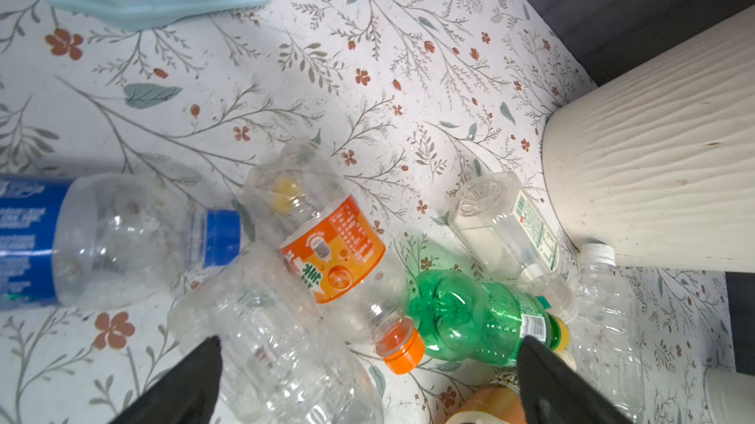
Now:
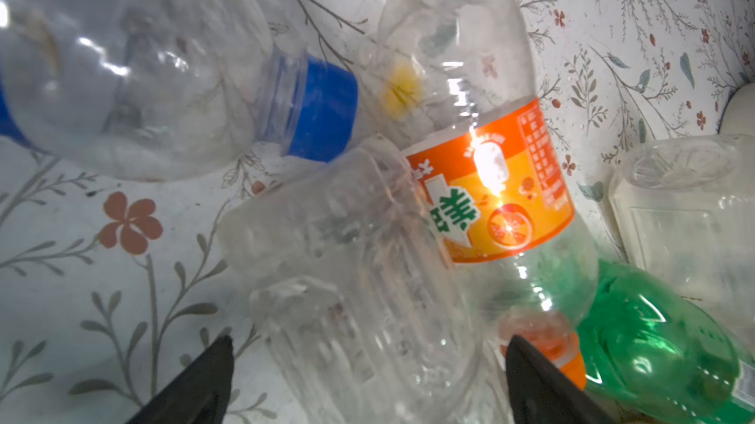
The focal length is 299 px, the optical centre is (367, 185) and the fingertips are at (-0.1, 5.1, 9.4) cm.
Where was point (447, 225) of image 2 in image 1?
[310, 283]
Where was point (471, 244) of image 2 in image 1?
[324, 292]
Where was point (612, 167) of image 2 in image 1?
[457, 198]
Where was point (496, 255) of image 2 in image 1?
[337, 295]
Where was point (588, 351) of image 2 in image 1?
[430, 331]
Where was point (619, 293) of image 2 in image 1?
[440, 291]
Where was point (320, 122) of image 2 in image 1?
[218, 245]
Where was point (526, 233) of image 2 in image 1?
[348, 279]
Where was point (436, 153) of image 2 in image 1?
[293, 246]
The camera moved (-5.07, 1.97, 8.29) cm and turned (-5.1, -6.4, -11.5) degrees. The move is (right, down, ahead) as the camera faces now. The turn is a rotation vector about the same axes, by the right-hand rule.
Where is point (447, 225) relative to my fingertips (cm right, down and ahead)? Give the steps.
Same point in image 1: (310, 283)
Lens distortion: small
Without the rotation = (310, 283) rotated by (5.1, 6.4, 11.5) degrees = (330, 244)
Shift in x = 330 - 447 = -117 px
Pixels from centre = 330 - 367 = -37 px
Depth = (focal length * move right - pixels from centre * move ahead) / shift = (299 * (-5.07) - (-37) * 8.29) / (-117) = (-1515.93 - (-306.73)) / (-117) = -1209.2 / (-117) = 10.3 cm
Right of the camera = (x - centre x) * depth / focal length = (447 - 367) * 10.3 / 299 = 2.8 cm
Down from the camera = (y - centre y) * depth / focal length = (225 - 185) * 10.3 / 299 = 1.4 cm
From the fingertips = (right, down, depth) - fingertips = (2.8, 1.4, 10.3) - (-0.1, 5.1, 9.4) = (2.9, -3.7, 0.9) cm
Between the fingers? no
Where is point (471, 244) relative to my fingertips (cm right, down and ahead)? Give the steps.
Same point in image 1: (324, 292)
Lens distortion: small
Without the rotation = (324, 292) rotated by (5.1, 6.4, 11.5) degrees = (341, 255)
Shift in x = 341 - 471 = -130 px
Pixels from centre = 341 - 367 = -26 px
Depth = (focal length * move right - pixels from centre * move ahead) / shift = (299 * (-5.07) - (-26) * 8.29) / (-130) = (-1515.93 - (-215.54)) / (-130) = -1300.39 / (-130) = 10.0 cm
Right of the camera = (x - centre x) * depth / focal length = (471 - 367) * 10.0 / 299 = 3.5 cm
Down from the camera = (y - centre y) * depth / focal length = (244 - 185) * 10.0 / 299 = 2.0 cm
From the fingertips = (right, down, depth) - fingertips = (3.5, 2.0, 10.0) - (-0.1, 5.1, 9.4) = (3.6, -3.1, 0.6) cm
Between the fingers? no
